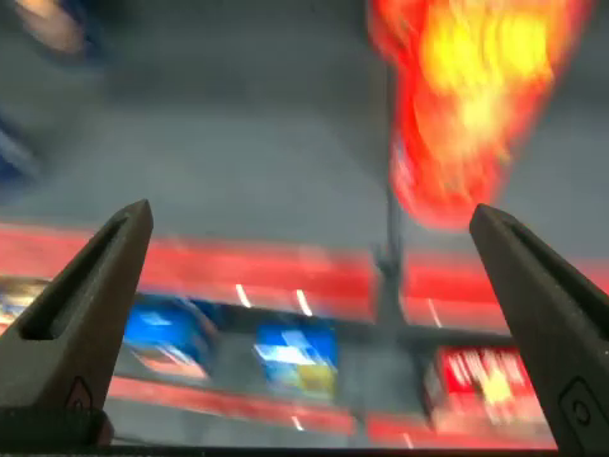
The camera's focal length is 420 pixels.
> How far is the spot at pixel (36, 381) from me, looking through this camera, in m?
~0.065 metres
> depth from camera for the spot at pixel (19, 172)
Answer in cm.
~33.1 centimetres
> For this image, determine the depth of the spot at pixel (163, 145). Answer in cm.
~35.1 centimetres
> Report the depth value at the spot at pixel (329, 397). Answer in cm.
~60.6 centimetres
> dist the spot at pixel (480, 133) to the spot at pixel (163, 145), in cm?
~25.0 centimetres
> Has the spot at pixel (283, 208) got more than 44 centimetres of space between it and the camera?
nope
